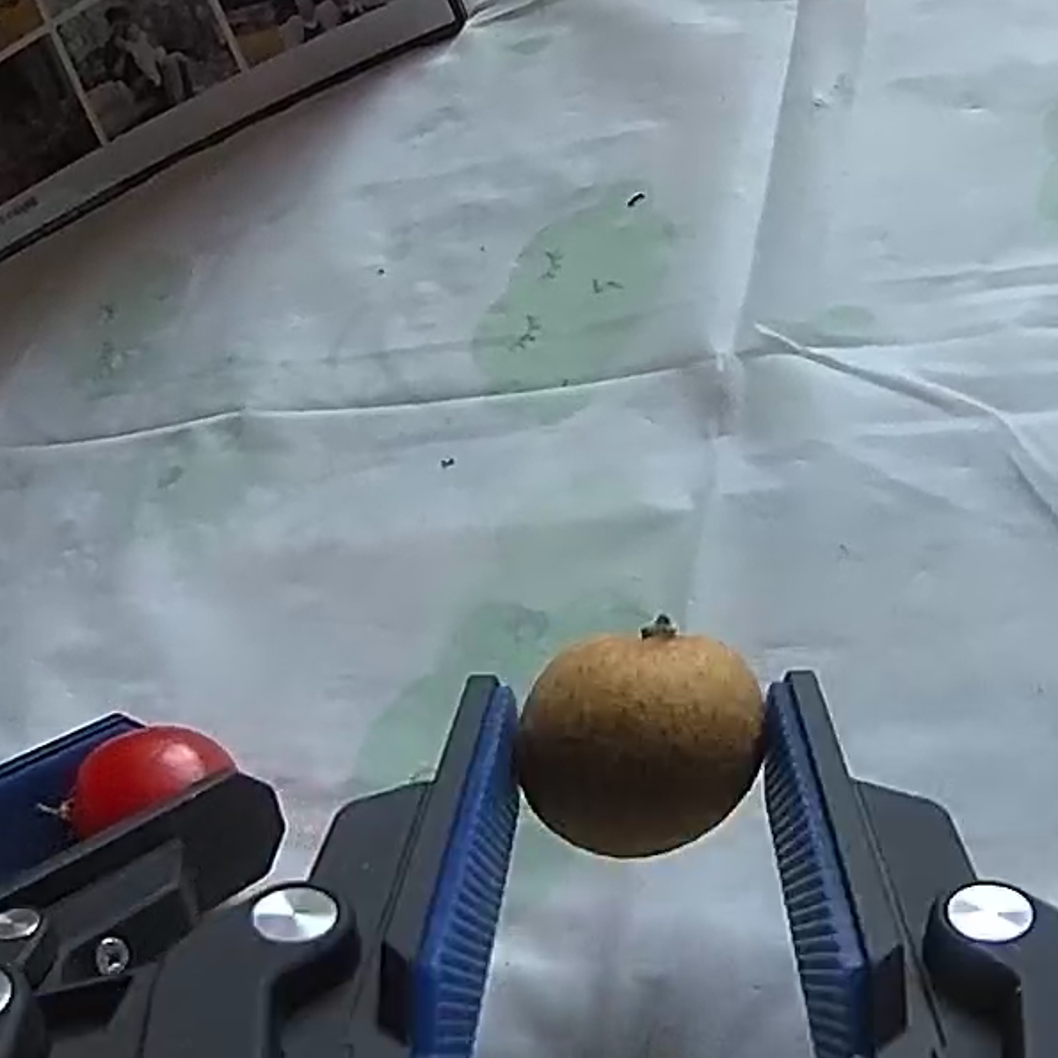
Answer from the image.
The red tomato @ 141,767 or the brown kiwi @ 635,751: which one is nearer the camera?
The brown kiwi.
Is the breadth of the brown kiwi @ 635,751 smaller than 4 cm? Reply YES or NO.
YES.
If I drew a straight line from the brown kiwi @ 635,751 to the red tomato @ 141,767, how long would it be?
Roughly 8.4 cm.
